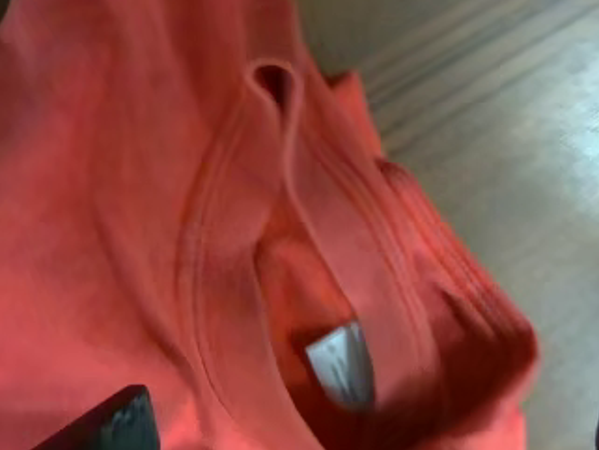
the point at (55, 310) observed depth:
20.1 centimeters.
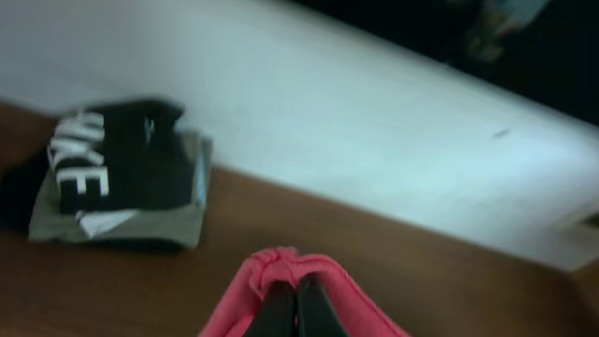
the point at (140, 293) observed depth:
51.1 centimeters.
